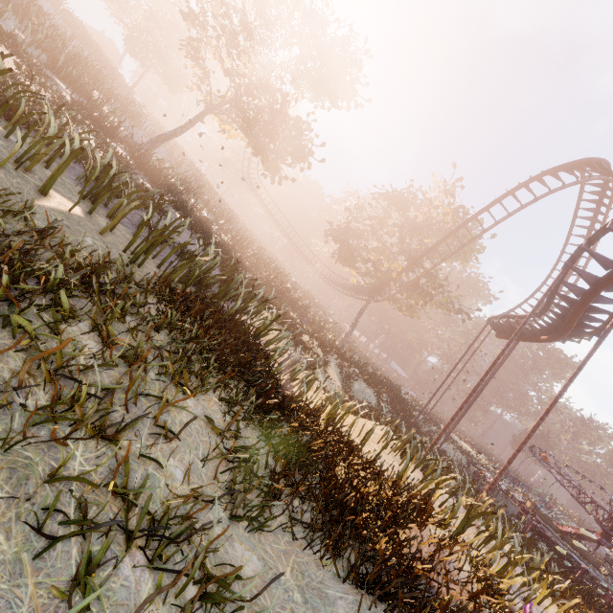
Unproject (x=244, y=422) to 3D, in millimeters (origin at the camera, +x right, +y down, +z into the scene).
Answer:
(-948, 1786, 4703)

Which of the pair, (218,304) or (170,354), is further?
(218,304)

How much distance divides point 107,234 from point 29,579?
553cm

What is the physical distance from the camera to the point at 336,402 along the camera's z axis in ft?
26.1

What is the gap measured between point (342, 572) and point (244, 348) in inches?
145

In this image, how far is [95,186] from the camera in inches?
239

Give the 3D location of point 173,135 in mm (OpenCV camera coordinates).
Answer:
(-8528, -10991, 19703)

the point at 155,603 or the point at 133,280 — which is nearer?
the point at 155,603

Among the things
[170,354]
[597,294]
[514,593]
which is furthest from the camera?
[597,294]

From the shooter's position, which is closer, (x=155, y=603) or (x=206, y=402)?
(x=155, y=603)

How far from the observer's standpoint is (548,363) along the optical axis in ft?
214

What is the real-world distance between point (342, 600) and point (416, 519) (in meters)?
2.76

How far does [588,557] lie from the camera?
15.1 metres

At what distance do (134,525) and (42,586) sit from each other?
2.04 ft

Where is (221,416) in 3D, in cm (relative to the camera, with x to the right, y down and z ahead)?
(-111, 144, 402)

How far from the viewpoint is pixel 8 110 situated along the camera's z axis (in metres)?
6.38

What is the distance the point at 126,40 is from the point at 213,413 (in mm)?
55058

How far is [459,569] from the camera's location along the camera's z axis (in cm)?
491

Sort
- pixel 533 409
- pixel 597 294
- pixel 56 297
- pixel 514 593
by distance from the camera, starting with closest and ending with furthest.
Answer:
1. pixel 56 297
2. pixel 514 593
3. pixel 597 294
4. pixel 533 409

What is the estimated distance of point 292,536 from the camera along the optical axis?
3.56 meters

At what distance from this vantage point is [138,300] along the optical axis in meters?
3.90

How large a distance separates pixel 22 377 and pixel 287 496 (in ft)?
11.0

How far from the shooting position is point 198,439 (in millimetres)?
3252
